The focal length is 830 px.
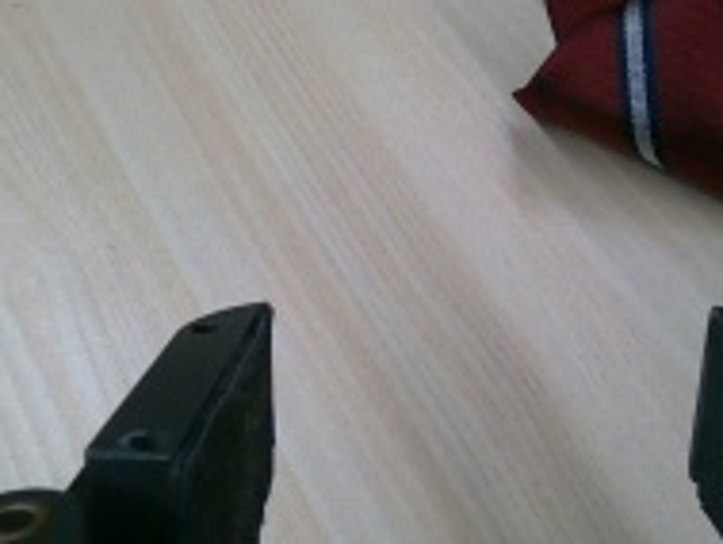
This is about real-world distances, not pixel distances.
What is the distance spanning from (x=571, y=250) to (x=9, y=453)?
136 mm

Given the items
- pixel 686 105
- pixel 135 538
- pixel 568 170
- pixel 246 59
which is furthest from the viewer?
pixel 246 59

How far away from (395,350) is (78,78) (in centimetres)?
11.4

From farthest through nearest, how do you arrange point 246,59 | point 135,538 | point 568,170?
point 246,59 → point 568,170 → point 135,538

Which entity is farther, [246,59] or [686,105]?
[246,59]

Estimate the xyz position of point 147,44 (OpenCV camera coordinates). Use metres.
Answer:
(-0.056, -0.060, 0.225)

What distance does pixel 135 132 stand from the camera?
216 millimetres

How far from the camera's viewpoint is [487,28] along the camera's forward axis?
21.1 cm

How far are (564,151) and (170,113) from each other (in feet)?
0.326

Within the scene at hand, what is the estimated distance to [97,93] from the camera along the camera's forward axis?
222 mm

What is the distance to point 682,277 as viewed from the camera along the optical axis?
18.1 cm

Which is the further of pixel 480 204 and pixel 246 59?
pixel 246 59

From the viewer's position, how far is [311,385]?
0.186 metres

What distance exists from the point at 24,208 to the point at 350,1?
0.322 ft

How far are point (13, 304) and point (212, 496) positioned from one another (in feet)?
0.479

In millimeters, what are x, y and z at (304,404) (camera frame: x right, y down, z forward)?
(-12, 29, 185)

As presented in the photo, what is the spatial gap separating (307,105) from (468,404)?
0.280ft

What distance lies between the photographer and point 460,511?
17.2cm

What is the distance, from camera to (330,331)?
0.622 feet

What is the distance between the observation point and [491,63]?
0.680 ft

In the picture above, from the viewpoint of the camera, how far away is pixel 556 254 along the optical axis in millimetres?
188

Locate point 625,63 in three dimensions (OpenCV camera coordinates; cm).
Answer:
(5.4, -4.3, 17.0)
